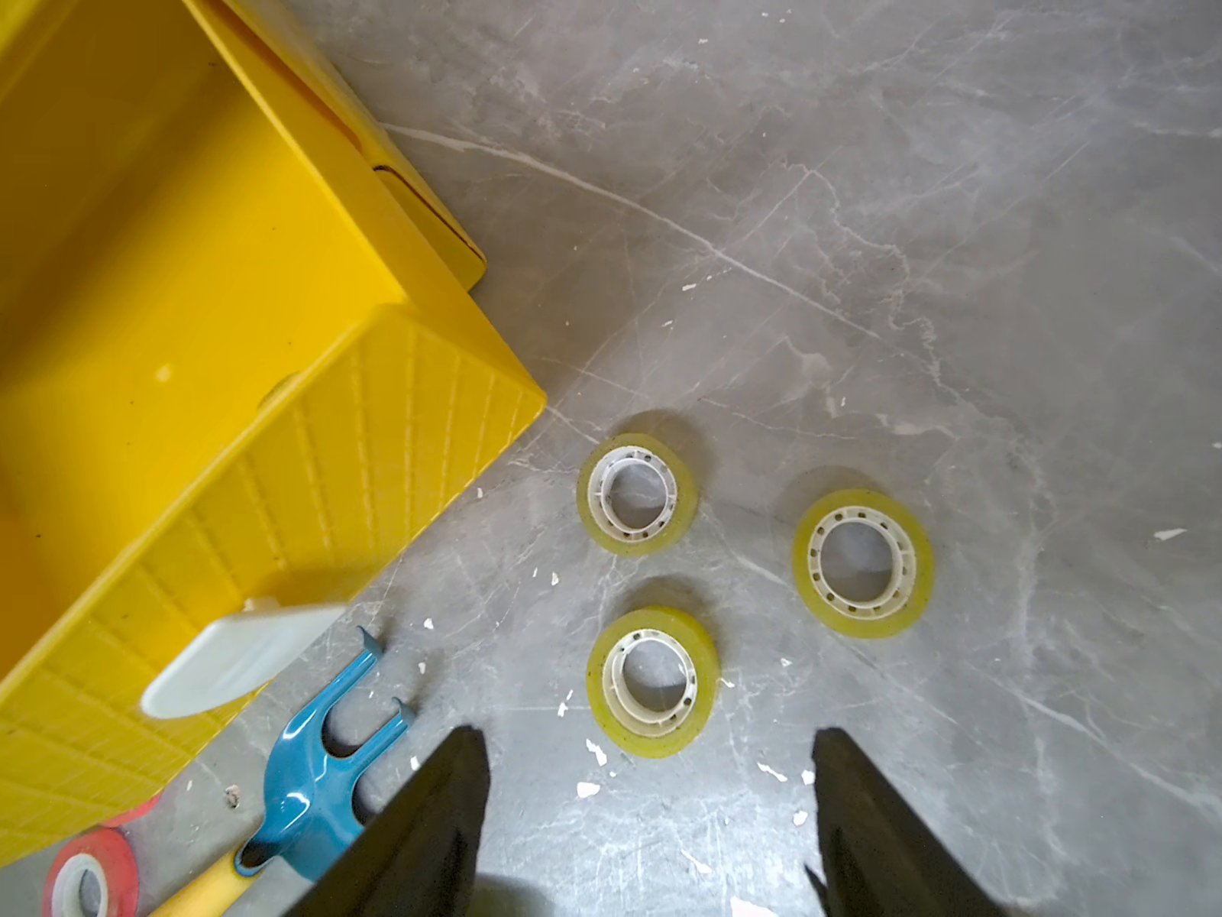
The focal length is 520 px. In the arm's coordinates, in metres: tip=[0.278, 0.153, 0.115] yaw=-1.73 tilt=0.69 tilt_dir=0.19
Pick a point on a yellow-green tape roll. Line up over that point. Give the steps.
Yellow-green tape roll: pixel (880, 616)
Where the gripper would land: (714, 661)
Error right in the picture ~ 0.056 m
Error up in the picture ~ 0.016 m
Picture right, in the arm's axes = (cos(yaw), sin(yaw)) = (cos(-1.73), sin(-1.73)) = (-0.159, -0.987)
Picture up, in the arm's axes = (-sin(yaw), cos(yaw)) = (0.987, -0.159)
Move = error right * picture right + error up * picture up = 0.056 * (-0.159, -0.987) + 0.016 * (0.987, -0.159) = (0.007, -0.058) m
Goal = tip + move = (0.278, 0.153) + (0.007, -0.058) = (0.285, 0.095) m
Distance to move = sqrt(0.007**2 + (-0.058)**2) = 0.058 m
Lined up already (within 0.02 m)? 0.058 >= 0.02, so no
